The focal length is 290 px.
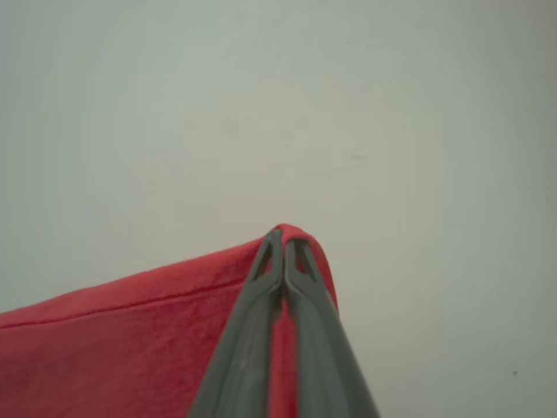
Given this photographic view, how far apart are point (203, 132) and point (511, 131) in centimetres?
41.2

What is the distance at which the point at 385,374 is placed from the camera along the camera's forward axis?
33.9 centimetres

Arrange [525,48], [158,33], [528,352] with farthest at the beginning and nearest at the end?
1. [158,33]
2. [525,48]
3. [528,352]

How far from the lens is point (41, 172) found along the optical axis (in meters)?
0.488

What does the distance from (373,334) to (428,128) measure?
0.277 meters

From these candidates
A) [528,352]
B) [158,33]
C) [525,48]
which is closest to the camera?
[528,352]

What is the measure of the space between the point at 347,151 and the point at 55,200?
47.5 cm

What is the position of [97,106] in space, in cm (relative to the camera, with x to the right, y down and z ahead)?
(-28.7, -16.2, 47.5)

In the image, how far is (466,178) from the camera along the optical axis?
34.7 centimetres

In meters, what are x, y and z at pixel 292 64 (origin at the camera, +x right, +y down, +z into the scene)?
(0.019, -0.195, 0.398)

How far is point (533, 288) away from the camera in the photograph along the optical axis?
0.318 meters

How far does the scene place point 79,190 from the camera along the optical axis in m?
0.480

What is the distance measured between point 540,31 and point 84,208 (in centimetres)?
69.8

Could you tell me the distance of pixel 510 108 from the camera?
1.121 feet

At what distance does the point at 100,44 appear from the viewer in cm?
47.8

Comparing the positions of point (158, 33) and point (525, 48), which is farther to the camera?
point (158, 33)

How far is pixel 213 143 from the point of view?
1.425 ft

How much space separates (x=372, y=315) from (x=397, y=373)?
2.99 inches

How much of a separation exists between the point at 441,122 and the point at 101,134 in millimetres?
499

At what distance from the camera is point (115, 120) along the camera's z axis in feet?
1.543

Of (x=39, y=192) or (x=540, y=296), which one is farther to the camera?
(x=39, y=192)

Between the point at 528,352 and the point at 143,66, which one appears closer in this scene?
the point at 528,352

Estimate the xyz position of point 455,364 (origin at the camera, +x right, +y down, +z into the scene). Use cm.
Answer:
(21.9, 19.3, 32.3)
